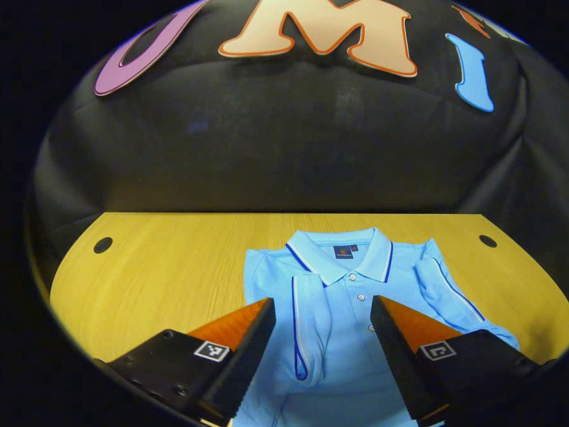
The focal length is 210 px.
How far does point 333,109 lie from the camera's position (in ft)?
0.88

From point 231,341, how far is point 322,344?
9.8 cm

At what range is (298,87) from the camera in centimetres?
24.8

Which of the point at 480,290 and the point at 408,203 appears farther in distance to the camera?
the point at 408,203

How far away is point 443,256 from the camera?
24.1 cm

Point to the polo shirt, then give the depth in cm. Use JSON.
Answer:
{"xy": [355, 317], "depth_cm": 16.8}

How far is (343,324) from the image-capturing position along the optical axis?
0.16m

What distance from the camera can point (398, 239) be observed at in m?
0.29

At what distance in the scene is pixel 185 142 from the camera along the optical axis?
0.29m

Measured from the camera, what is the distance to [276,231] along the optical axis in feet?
1.07

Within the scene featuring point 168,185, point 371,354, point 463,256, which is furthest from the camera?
point 168,185

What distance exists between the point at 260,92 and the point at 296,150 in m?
0.12

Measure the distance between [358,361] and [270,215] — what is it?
0.30 meters

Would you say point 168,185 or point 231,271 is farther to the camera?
point 168,185

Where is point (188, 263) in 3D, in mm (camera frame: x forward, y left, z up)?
(255, 139, -76)

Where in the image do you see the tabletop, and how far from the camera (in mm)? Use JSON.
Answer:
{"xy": [160, 273], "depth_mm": 231}

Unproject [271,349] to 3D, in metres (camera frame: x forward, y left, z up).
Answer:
(0.142, 0.019, -0.137)

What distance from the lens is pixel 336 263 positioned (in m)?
0.24

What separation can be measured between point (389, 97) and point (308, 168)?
0.665ft
